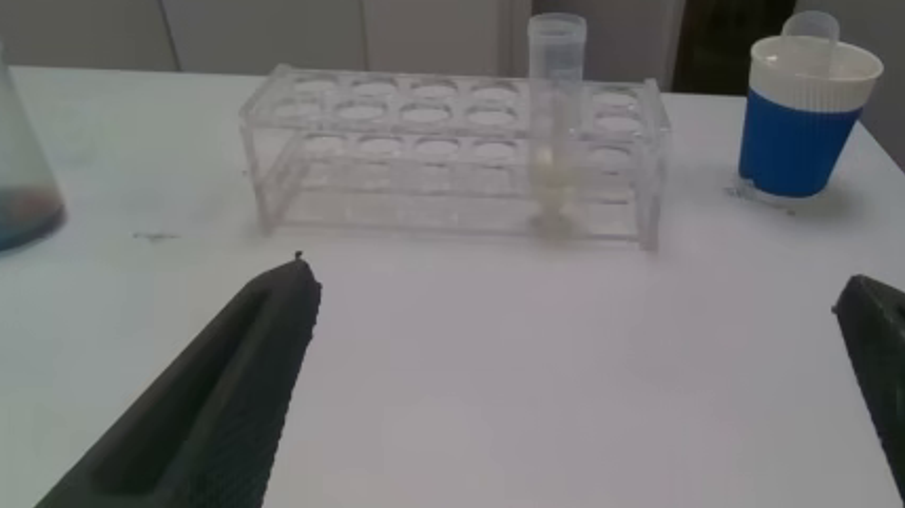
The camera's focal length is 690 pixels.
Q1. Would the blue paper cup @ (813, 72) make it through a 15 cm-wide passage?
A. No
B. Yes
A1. B. Yes

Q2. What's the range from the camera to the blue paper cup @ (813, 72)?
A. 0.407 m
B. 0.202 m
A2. A. 0.407 m

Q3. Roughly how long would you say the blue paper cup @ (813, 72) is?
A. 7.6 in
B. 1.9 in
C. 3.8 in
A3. C. 3.8 in

